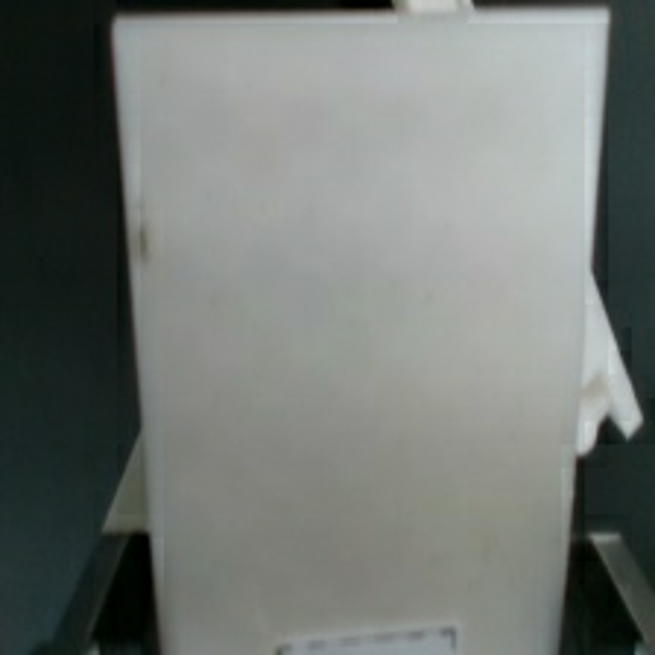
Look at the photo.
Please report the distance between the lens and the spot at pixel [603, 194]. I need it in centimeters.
22.4 cm
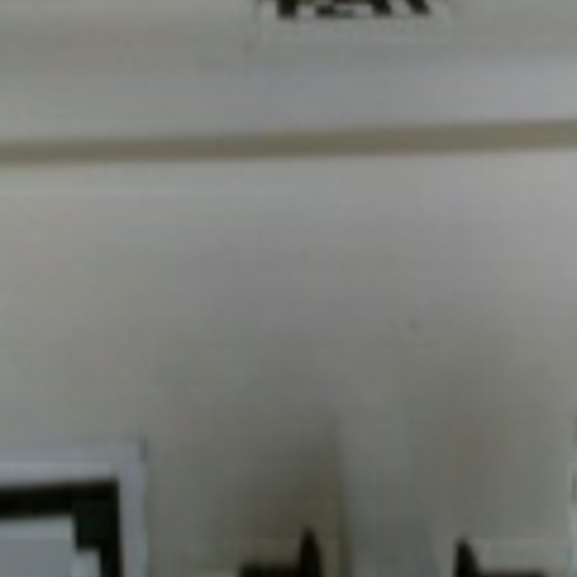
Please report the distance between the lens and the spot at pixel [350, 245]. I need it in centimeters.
8.1 cm
